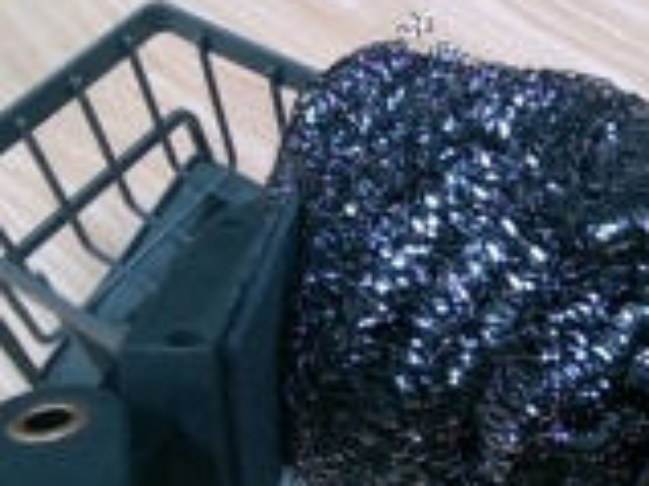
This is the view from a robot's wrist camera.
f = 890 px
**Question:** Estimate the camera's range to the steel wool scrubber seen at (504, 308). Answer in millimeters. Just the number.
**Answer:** 85

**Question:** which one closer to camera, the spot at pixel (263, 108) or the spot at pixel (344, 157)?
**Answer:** spot at pixel (344, 157)

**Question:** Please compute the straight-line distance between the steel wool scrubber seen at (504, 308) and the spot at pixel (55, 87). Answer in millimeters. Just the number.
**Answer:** 193

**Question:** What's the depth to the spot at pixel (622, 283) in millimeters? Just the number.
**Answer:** 86

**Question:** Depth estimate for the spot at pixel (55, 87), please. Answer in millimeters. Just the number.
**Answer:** 249

